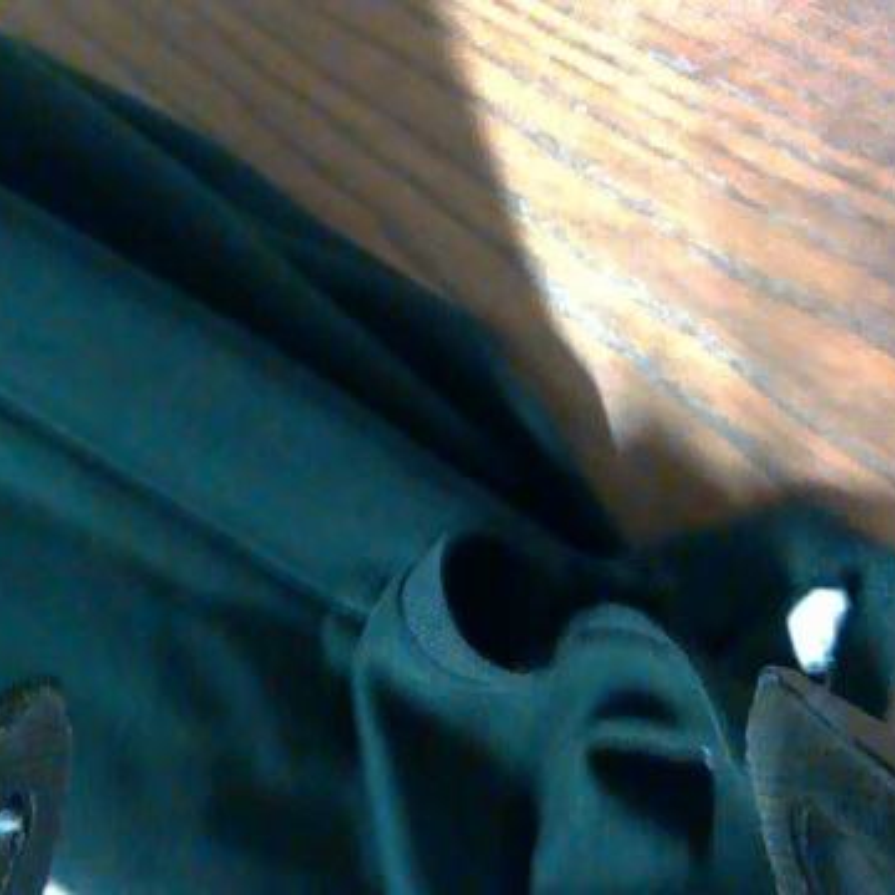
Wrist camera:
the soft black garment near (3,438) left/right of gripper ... Left.
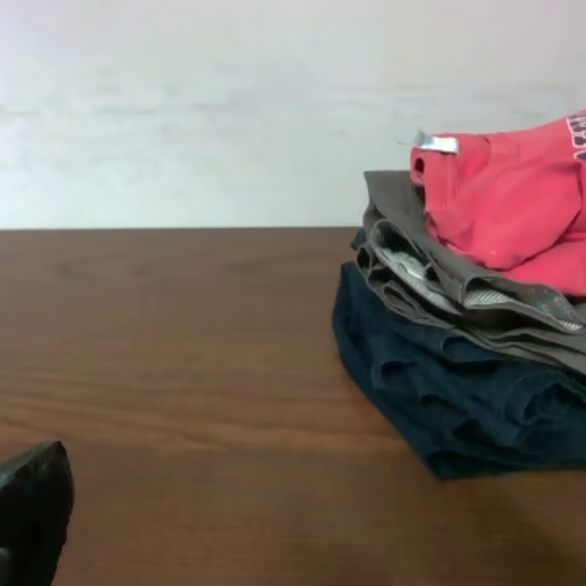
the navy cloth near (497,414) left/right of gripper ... Right.
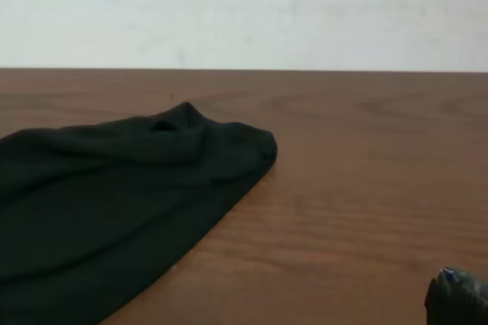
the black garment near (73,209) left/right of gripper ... Left.
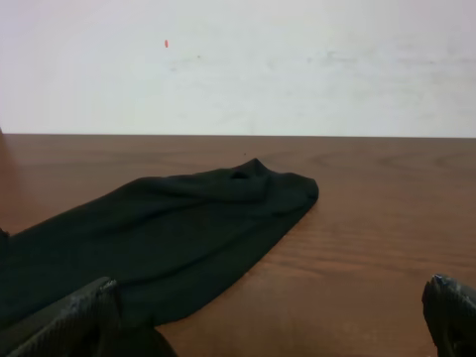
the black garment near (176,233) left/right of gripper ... Left.
